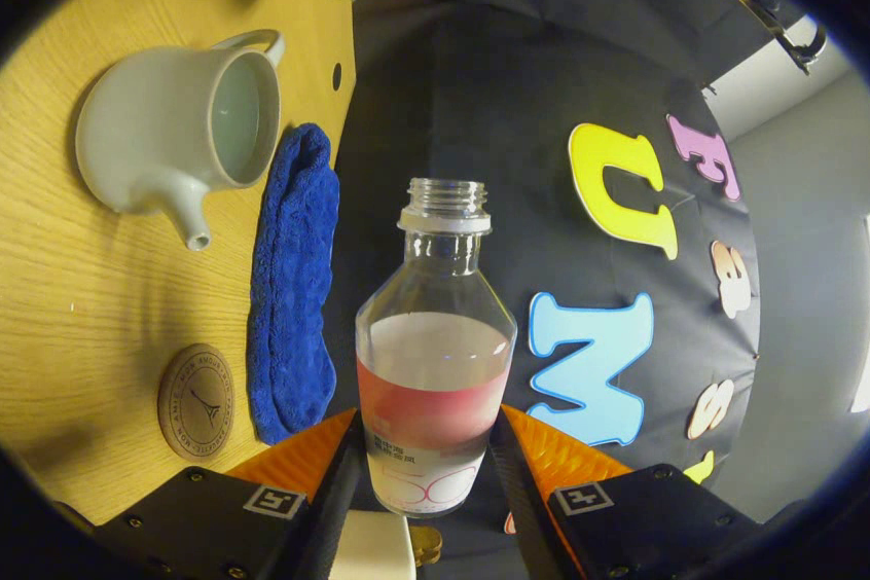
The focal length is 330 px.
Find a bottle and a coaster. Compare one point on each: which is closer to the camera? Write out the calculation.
Bottle: at (435, 324), depth ≈ 9.8 cm
Coaster: at (192, 386), depth ≈ 14.1 cm
Depths: 9.8 < 14.1
Closer: bottle
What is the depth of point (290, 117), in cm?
30.2
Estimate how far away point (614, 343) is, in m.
0.55
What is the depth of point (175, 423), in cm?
11.5
